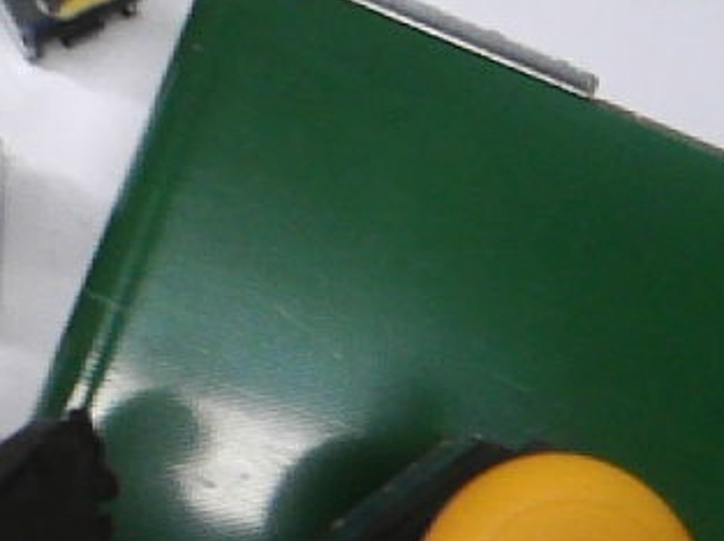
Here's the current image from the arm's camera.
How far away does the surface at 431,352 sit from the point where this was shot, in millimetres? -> 212 millimeters.
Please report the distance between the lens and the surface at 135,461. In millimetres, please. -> 200 millimeters.
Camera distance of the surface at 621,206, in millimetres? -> 222 millimeters.
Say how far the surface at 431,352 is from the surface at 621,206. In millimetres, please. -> 49 millimeters.
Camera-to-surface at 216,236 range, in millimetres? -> 207 millimeters.
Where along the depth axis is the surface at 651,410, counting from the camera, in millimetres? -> 218 millimeters.
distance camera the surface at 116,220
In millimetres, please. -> 209 millimeters.
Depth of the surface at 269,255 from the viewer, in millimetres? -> 209 millimeters.
